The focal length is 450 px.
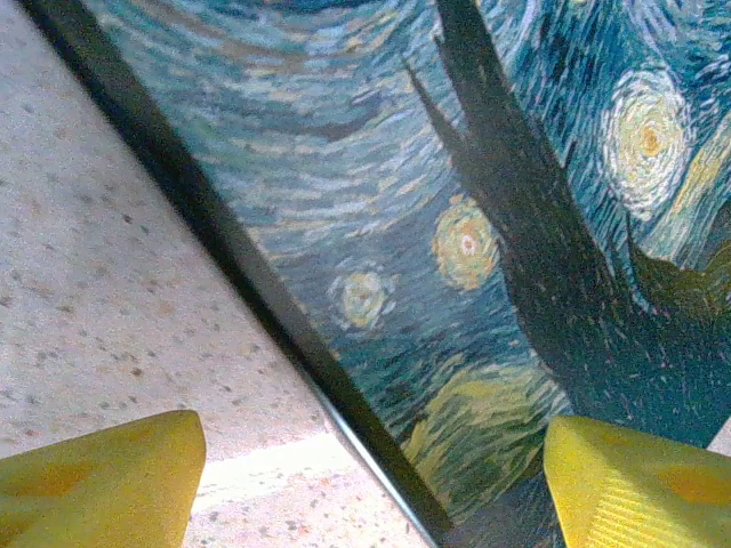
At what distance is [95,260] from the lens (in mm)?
124

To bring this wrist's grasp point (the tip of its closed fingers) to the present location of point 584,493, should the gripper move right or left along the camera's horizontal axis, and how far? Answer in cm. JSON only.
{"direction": "right", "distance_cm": 3.8}

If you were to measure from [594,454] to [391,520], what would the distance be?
5.19 inches

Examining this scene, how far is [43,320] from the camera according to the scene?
4.72 inches

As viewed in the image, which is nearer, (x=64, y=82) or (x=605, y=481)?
(x=605, y=481)

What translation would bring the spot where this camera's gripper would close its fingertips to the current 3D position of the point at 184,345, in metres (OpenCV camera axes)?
(-0.057, -0.012, 0.044)

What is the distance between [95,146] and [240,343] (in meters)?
0.07

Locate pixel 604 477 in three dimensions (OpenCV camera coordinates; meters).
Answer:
(0.038, 0.033, 0.071)

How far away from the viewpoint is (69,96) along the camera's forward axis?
0.382 feet

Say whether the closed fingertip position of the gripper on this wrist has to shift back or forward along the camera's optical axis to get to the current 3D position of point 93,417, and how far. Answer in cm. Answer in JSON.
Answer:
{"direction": "forward", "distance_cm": 3.5}

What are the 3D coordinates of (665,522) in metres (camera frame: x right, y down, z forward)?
(0.039, 0.032, 0.057)

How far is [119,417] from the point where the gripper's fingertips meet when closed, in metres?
0.08

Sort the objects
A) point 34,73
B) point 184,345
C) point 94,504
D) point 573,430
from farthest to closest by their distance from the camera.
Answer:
point 184,345 > point 34,73 > point 573,430 > point 94,504

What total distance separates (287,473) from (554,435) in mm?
101

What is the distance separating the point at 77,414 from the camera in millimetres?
126

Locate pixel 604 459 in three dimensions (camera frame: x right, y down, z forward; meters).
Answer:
(0.039, 0.030, 0.072)

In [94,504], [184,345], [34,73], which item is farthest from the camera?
[184,345]

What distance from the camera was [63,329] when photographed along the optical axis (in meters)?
0.12

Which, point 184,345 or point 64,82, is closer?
point 64,82

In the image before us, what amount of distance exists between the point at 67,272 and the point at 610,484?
0.444ft

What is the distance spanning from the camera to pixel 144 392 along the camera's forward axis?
13.4 centimetres

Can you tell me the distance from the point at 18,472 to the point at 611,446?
0.10 meters

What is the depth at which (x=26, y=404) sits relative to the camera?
0.12m

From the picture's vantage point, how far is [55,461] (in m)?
0.07

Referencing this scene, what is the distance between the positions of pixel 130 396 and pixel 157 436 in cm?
6.4

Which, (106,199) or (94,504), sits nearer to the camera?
(94,504)

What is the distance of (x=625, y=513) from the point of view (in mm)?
65
